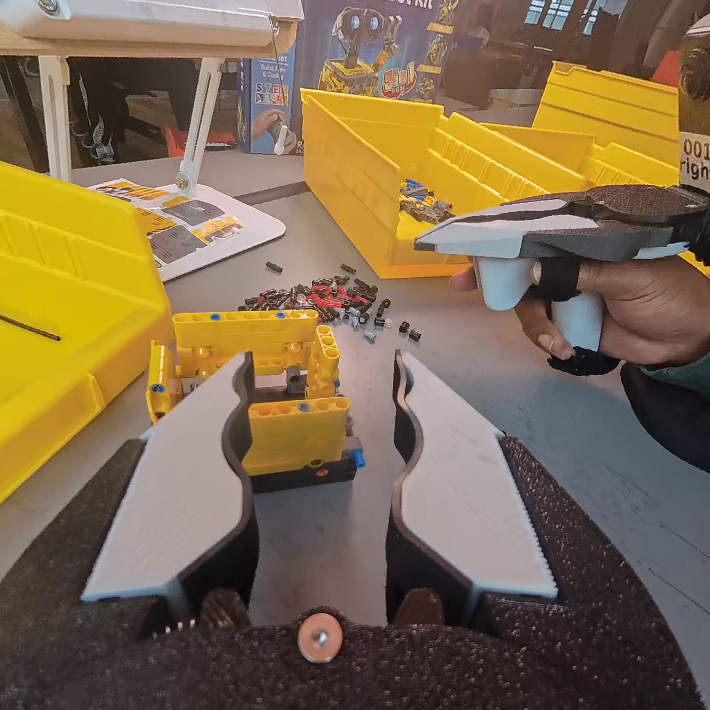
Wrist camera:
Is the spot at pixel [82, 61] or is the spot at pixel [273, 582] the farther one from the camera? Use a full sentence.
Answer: Comparing the spot at pixel [82, 61] with the spot at pixel [273, 582], the object at greater depth is the spot at pixel [82, 61].
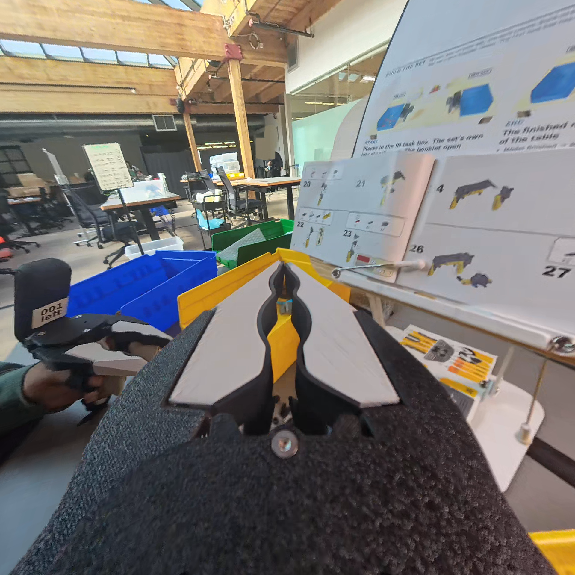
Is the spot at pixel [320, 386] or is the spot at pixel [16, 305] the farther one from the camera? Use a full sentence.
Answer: Comparing the spot at pixel [320, 386] with the spot at pixel [16, 305], the object at greater depth is the spot at pixel [16, 305].
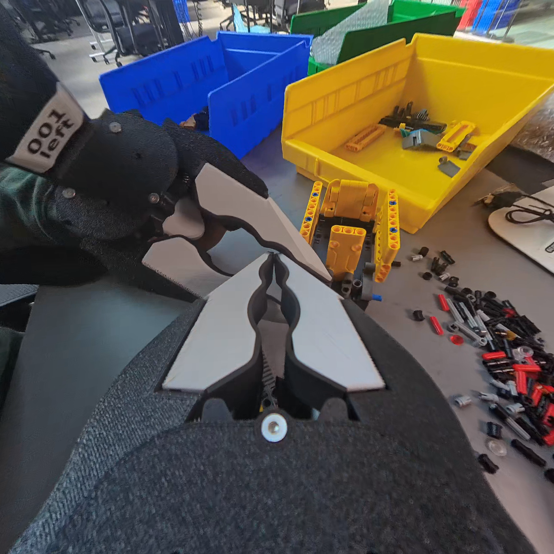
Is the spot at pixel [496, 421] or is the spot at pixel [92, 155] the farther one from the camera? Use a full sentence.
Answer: Comparing the spot at pixel [496, 421] with the spot at pixel [92, 155], the object at greater depth is the spot at pixel [496, 421].
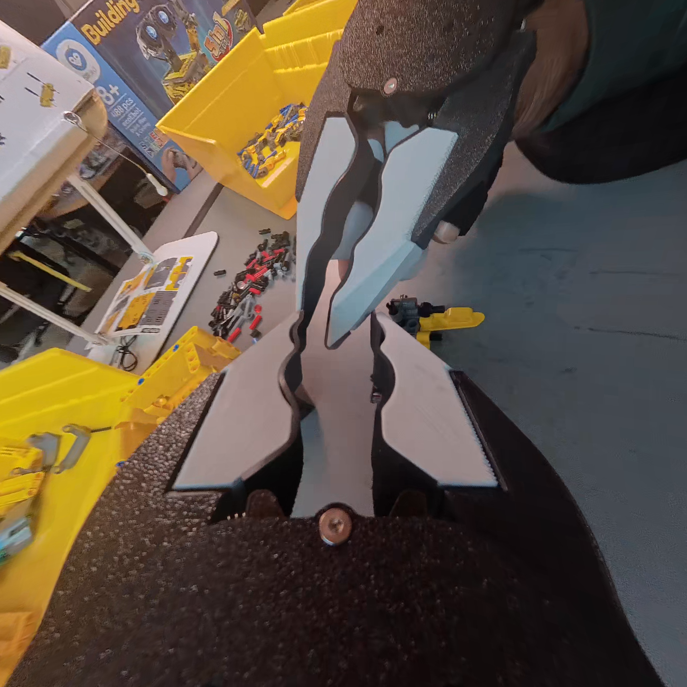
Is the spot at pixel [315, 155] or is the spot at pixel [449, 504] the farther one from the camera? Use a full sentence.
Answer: Comparing the spot at pixel [315, 155] with the spot at pixel [449, 504], the object at greater depth is the spot at pixel [315, 155].
